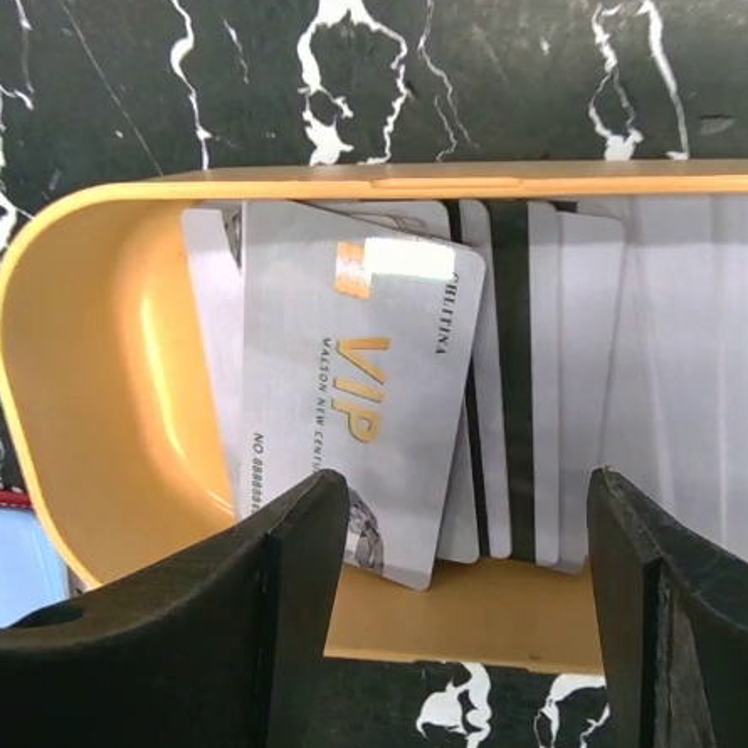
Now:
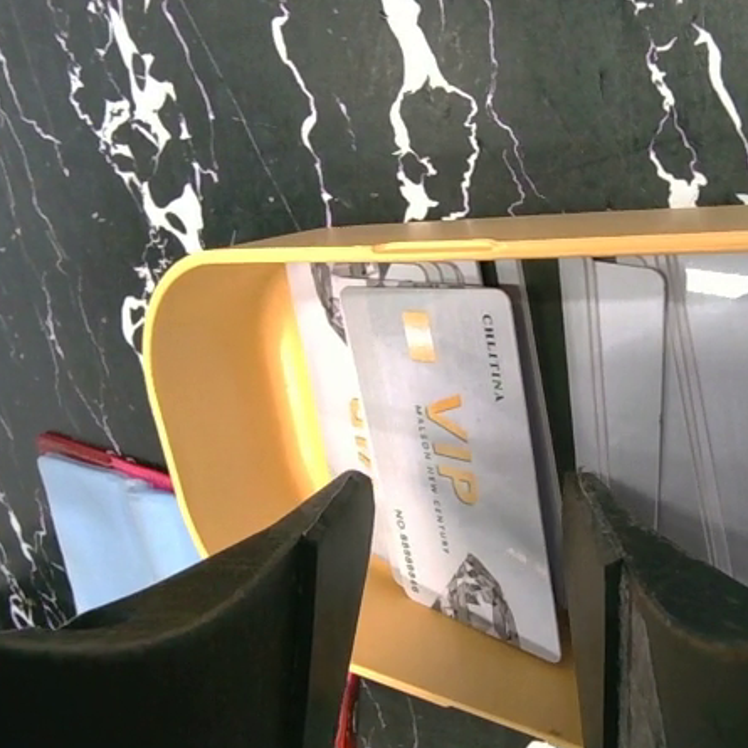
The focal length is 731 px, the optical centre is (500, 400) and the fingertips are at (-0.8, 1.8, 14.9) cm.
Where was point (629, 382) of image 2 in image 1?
[584, 321]
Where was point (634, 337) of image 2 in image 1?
[593, 278]
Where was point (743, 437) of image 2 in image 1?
[688, 367]
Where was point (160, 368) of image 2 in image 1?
[8, 332]
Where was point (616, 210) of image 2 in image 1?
[553, 161]
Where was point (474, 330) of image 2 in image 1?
[434, 275]
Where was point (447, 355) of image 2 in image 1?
[390, 300]
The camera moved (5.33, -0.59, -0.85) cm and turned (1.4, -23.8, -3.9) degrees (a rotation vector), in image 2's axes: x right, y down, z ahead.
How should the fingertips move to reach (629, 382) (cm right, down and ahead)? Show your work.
Match in image 1: (584, 321)
Lens distortion: small
Corrected for the turn = (584, 321) rotated by (-1.4, 23.8, 3.9) degrees = (933, 347)
Shift in x = 933 - 629 = 304 px
Pixels from centre = 933 - 500 = 433 px
Depth = (focal length × move right - pixels from centre × move ahead) / shift = (731 × 5.33 - 433 × (-0.85)) / 304 = (3896.23 - (-368.05)) / 304 = 4264.28 / 304 = 14.0 cm
Right of the camera = (x - centre x) × depth / focal length = (629 - 500) × 14.0 / 731 = 2.5 cm
Down from the camera = (y - centre y) × depth / focal length = (382 - 400) × 14.0 / 731 = -0.3 cm
From the fingertips = (right, down, depth) - fingertips = (2.5, -0.3, 14.0) - (-0.8, 1.8, 14.9) = (3.3, -2.1, -0.9) cm
Would closing now pinch that exact spot? no
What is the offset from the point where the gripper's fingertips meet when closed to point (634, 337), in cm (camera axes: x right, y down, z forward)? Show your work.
Match in image 1: (593, 278)
Lens distortion: small
Corrected for the turn = (593, 278) rotated by (-1.4, 23.8, 3.9) degrees = (948, 298)
Shift in x = 948 - 634 = 314 px
Pixels from centre = 948 - 500 = 448 px
Depth = (focal length × move right - pixels from centre × move ahead) / shift = (731 × 5.33 - 448 × (-0.85)) / 314 = (3896.23 - (-380.8)) / 314 = 4277.03 / 314 = 13.6 cm
Right of the camera = (x - centre x) × depth / focal length = (634 - 500) × 13.6 / 731 = 2.5 cm
Down from the camera = (y - centre y) × depth / focal length = (337 - 400) × 13.6 / 731 = -1.2 cm
From the fingertips = (right, down, depth) - fingertips = (2.5, -1.2, 13.6) - (-0.8, 1.8, 14.9) = (3.3, -3.0, -1.3) cm
Would closing now pinch that exact spot? no
